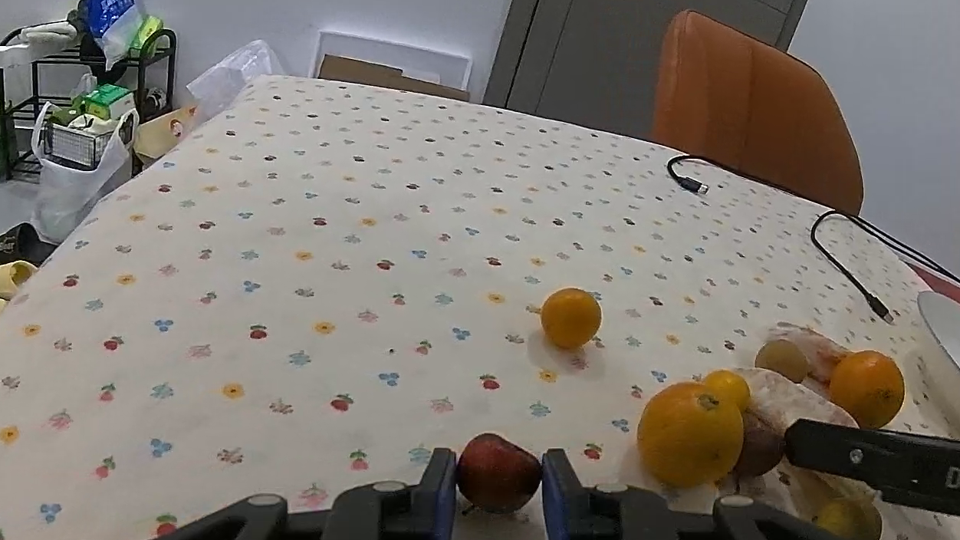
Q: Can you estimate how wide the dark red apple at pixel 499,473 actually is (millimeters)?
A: 23 mm
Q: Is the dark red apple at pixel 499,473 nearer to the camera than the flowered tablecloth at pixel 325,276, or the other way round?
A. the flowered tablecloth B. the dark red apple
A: B
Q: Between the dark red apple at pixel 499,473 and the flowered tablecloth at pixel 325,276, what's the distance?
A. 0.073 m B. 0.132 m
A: B
